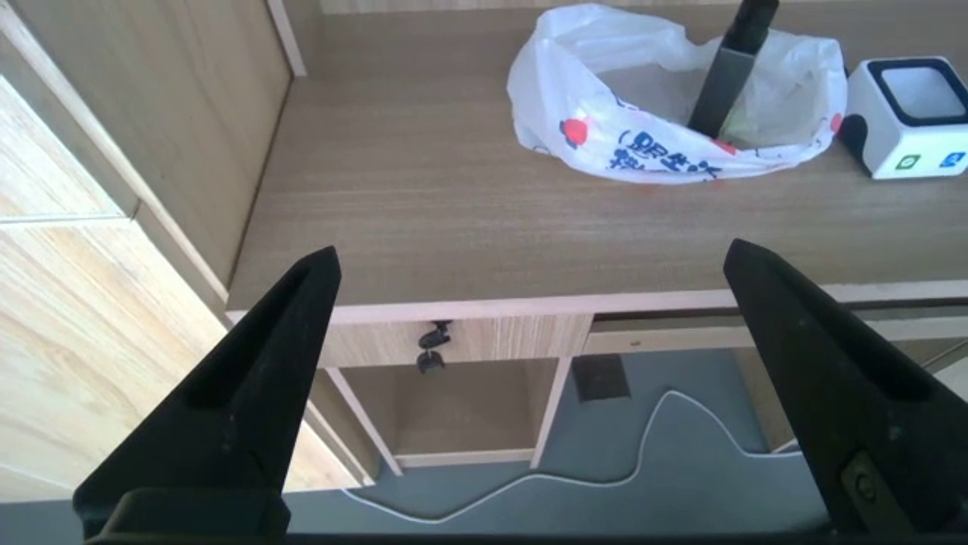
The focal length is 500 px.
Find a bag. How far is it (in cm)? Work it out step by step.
Position in the image: (586, 114)
Opposite edges: (510, 78), (838, 126)
Apparent span = √((838 − 510)² + (126 − 78)²) = 331 px
Physical span ≈ 30.3 cm
Distance from the camera = focal length × physical span ÷ apparent span = 500 × 30.3 ÷ 331 = 45.8 cm
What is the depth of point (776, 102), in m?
0.495
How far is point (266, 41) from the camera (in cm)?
51.0
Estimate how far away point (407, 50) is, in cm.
60.8
